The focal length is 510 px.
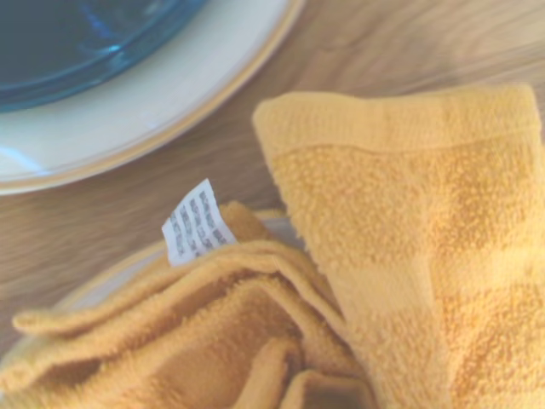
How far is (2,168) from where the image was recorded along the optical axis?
20.4cm

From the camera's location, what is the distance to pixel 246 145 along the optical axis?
0.22 meters

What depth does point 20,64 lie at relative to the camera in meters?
0.21

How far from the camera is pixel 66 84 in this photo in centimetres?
21.3

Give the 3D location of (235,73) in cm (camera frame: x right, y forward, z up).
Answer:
(-1.9, 21.6, 5.7)

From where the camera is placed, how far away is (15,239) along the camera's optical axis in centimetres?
21.1

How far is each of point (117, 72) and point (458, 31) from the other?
0.15 m

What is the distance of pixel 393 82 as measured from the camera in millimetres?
229

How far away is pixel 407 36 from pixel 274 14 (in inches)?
2.46

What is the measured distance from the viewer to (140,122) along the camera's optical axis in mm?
211

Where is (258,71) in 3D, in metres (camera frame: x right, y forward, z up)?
(-0.009, 0.229, 0.061)

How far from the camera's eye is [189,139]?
22.2cm

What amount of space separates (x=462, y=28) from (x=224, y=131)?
0.12 metres

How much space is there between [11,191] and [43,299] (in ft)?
0.15

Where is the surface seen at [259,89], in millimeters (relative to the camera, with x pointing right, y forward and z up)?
(-9, 228, 53)

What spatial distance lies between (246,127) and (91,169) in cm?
6.6

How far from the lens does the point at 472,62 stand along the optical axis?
0.756ft

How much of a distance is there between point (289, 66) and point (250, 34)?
23 mm
